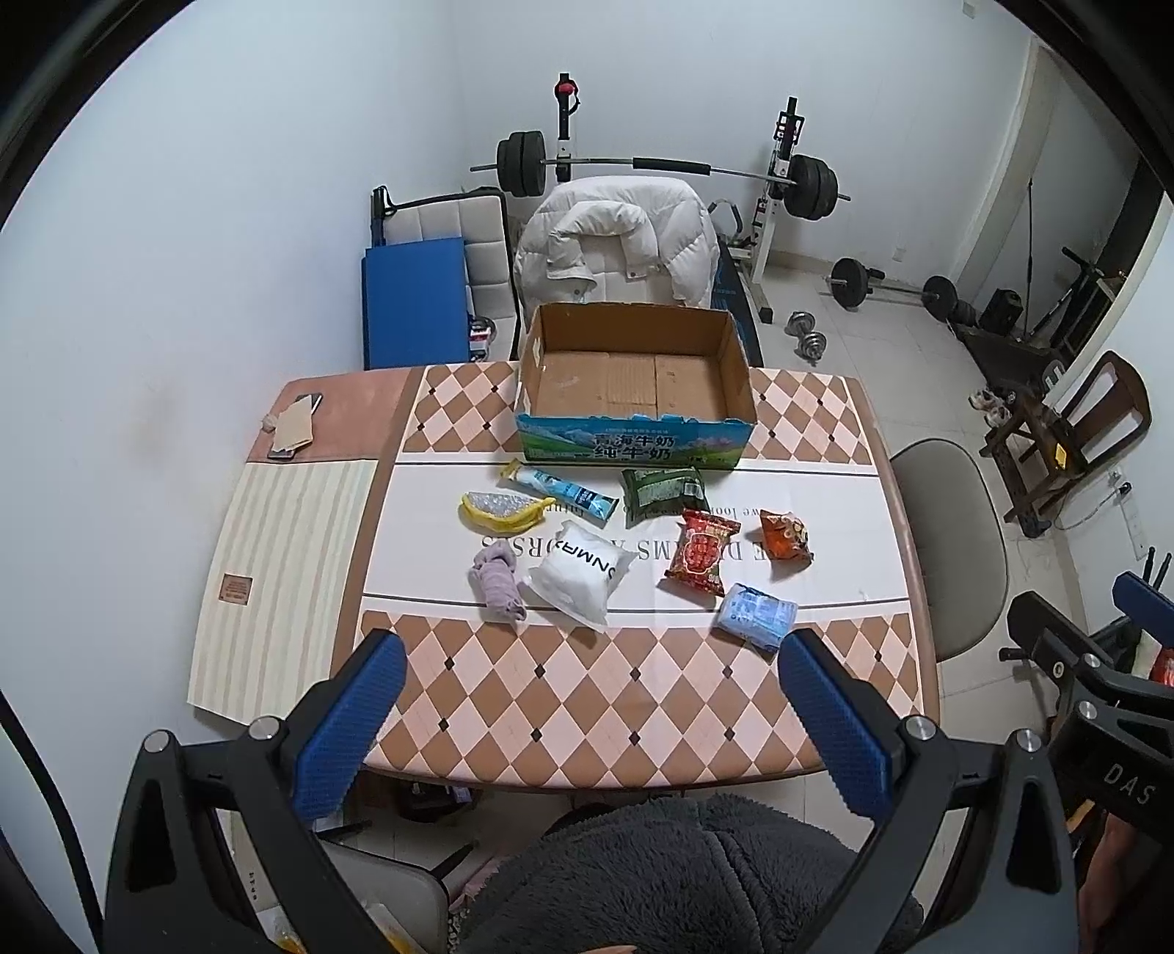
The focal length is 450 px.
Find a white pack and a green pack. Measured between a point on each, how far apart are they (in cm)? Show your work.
White pack: at (584, 573), depth ≈ 52.8 cm
Green pack: at (665, 492), depth ≈ 60.2 cm
Difference in the image plane ≈ 14.4 cm
Depth difference = 60.2 - 52.8 = 7.4 cm
Distance = √(difference in the image plane² + depth difference²) = √(14.4² + 7.4²) = 16.2 cm
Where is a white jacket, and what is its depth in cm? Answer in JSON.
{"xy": [617, 243], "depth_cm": 111.8}
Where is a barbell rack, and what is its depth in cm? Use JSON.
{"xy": [661, 166], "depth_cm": 149.1}
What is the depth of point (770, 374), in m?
0.768
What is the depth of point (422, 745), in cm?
46.7
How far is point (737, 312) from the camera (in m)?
1.705
